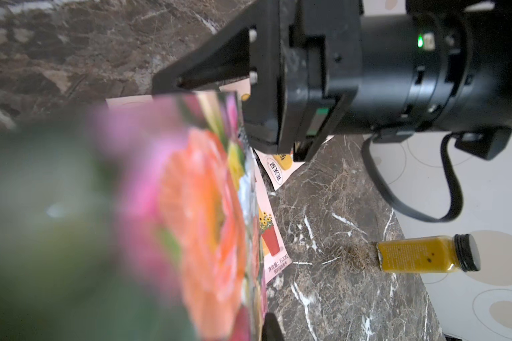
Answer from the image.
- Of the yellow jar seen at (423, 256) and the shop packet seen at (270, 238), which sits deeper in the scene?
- The yellow jar
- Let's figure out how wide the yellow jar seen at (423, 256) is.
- 0.043 m
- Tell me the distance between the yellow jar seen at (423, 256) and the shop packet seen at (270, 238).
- 0.222 m
